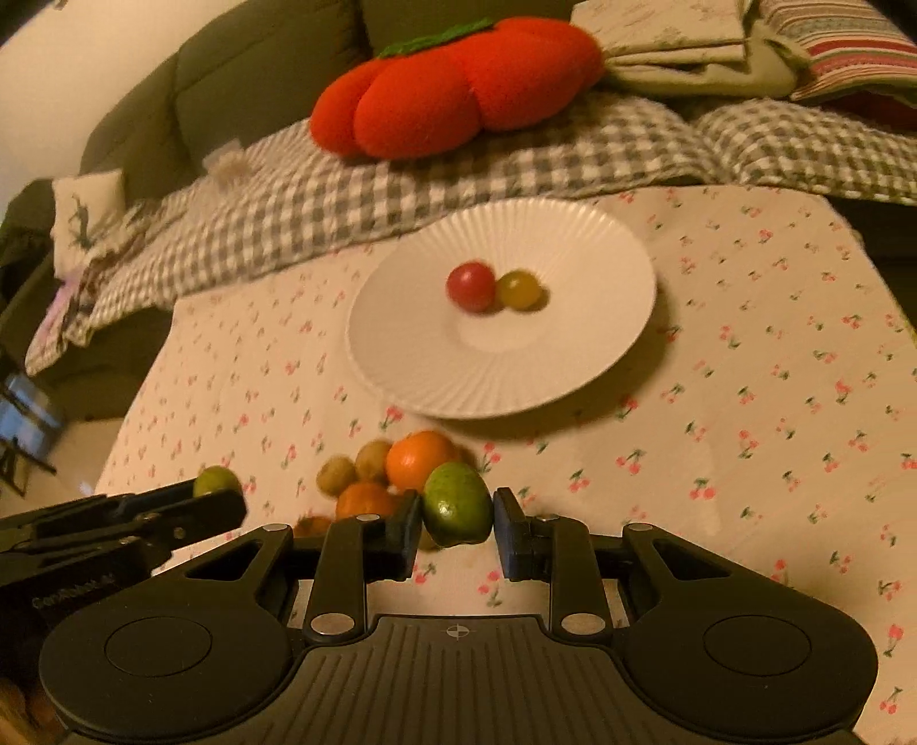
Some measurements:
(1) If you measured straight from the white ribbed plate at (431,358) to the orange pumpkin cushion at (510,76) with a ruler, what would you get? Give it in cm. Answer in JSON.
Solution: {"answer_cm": 28.3}
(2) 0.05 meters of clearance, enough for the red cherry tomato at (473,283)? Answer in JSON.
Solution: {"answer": true}
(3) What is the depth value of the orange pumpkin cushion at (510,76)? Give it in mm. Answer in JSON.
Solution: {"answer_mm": 317}
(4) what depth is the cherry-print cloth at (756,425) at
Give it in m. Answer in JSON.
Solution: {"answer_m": 0.205}
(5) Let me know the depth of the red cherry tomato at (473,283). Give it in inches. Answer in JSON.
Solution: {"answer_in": 11.8}
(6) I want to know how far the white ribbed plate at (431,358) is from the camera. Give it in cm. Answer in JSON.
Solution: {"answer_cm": 28.9}
